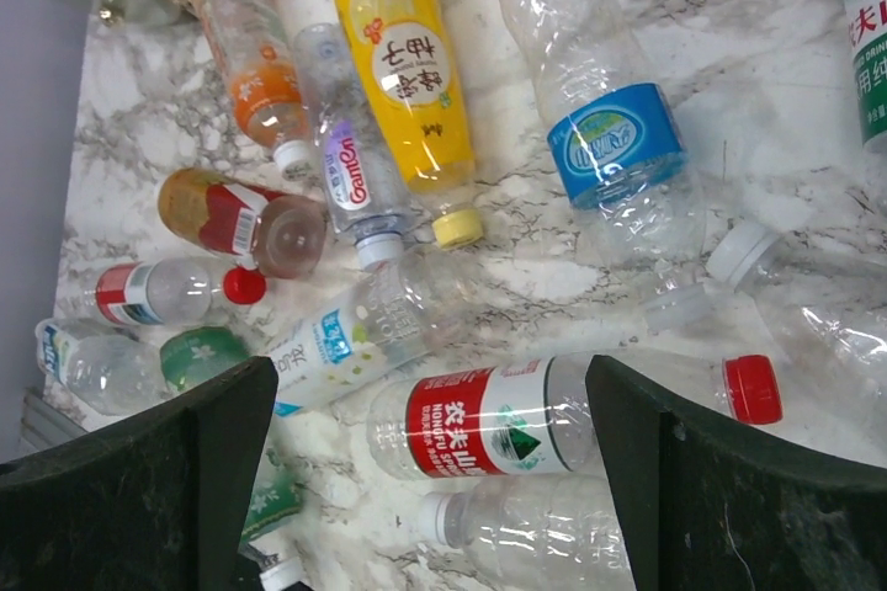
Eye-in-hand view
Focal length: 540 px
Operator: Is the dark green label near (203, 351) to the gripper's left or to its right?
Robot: Looks like left.
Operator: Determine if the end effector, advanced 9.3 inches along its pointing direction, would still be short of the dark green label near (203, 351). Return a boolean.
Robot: False
